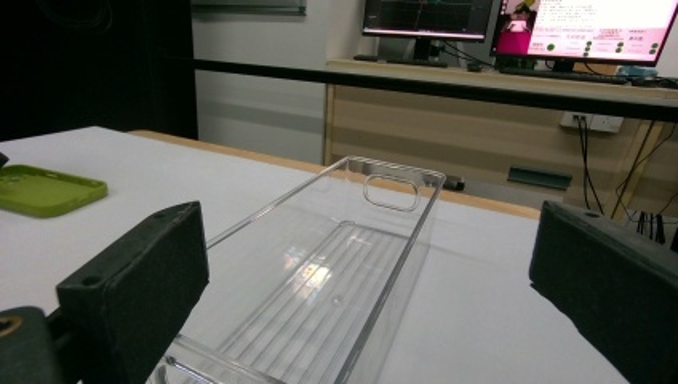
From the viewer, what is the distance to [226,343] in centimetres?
21.1

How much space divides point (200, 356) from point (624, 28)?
1789 millimetres

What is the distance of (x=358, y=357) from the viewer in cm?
12.4

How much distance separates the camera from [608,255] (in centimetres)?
6.8

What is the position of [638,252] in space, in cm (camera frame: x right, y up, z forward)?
(5.6, -1.1, 6.4)

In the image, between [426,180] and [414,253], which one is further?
[426,180]

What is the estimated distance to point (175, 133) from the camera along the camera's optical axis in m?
1.618

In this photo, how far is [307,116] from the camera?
161.2cm

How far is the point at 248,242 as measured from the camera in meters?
0.215

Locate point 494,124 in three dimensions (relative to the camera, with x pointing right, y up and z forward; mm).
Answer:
(601, 259, 1329)

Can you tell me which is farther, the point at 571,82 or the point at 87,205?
the point at 571,82

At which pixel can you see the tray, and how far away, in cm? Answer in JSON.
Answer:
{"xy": [320, 312], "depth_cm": 24.2}

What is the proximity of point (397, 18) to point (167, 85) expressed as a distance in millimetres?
1129

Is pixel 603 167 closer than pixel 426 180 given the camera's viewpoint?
No

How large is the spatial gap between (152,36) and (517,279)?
1.621 meters

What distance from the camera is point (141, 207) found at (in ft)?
1.222

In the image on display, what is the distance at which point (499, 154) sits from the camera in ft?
4.478

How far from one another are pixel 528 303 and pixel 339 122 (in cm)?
139.3
